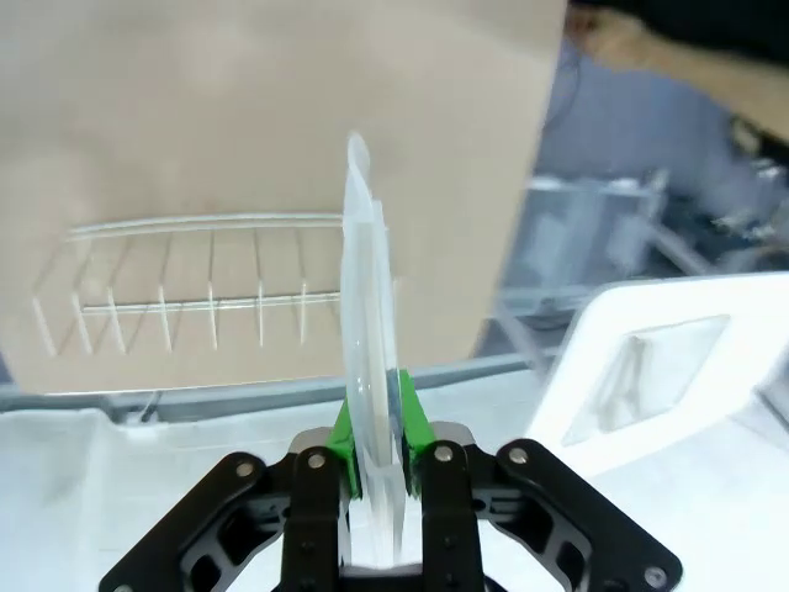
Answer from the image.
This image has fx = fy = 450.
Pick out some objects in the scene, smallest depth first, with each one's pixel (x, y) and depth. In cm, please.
- white wire dish rack: [89, 321], 38.9 cm
- white plastic frame: [755, 342], 93.4 cm

